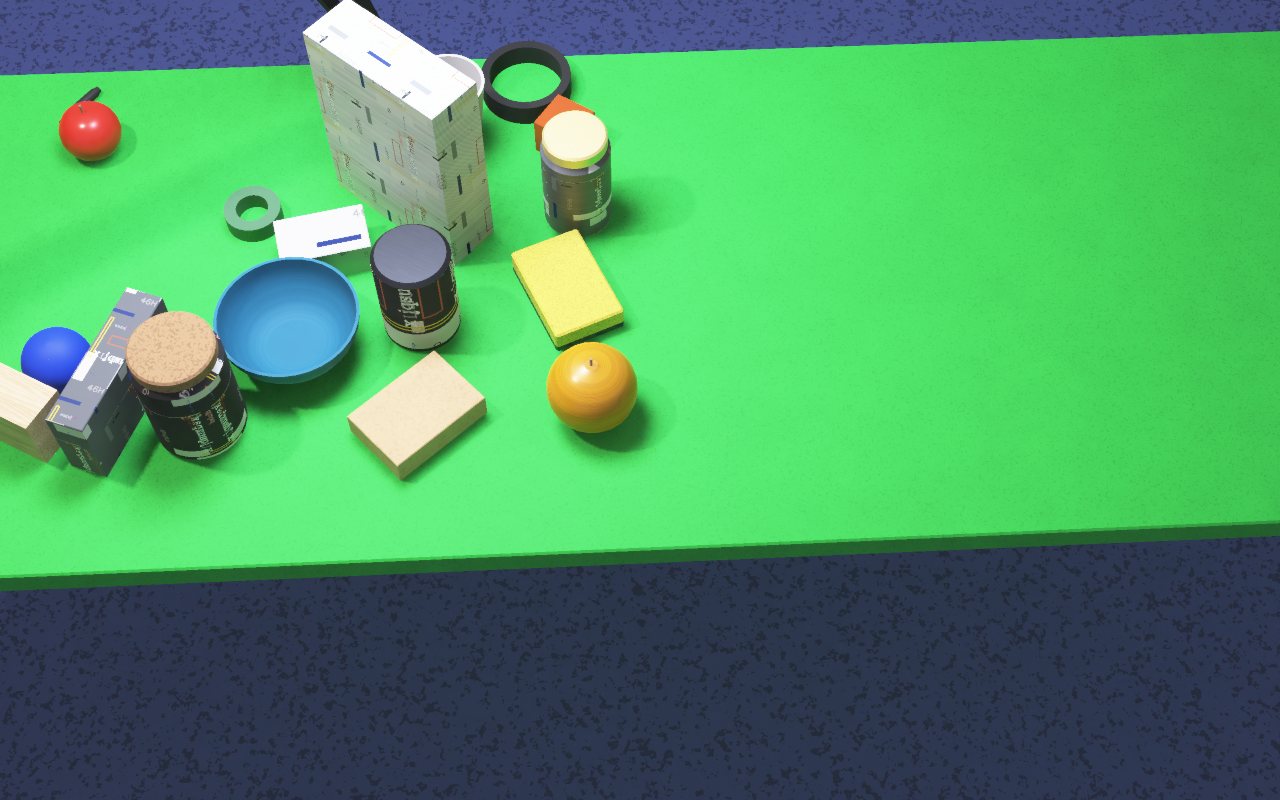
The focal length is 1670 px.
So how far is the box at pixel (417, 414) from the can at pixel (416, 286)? 0.12 meters
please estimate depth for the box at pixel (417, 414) 1.53 meters
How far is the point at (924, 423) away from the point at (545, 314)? 0.37 meters
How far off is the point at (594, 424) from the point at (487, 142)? 0.38 meters
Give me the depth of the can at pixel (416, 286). 1.50 meters
